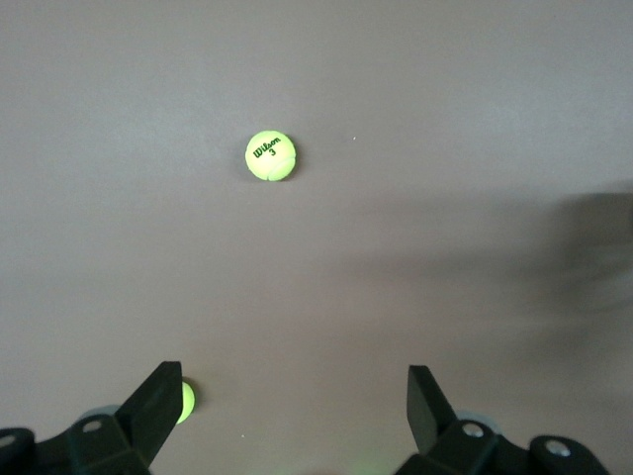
In the gripper's own coordinates, how far up or down is the tennis ball near (271, 153) from its approach axis?
A. down by 14.8 cm
B. up by 14.8 cm
Answer:
B.
How far does the tennis ball near (271, 153) sit to either side of the jaws?
A. left by 5.4 cm
B. right by 5.4 cm
Answer:
A.
What forward advance puts the fingertips level with the tennis ball near (271, 153)?
A. 35.8 cm
B. 7.6 cm
C. 12.8 cm
D. 21.4 cm
Answer:
A.
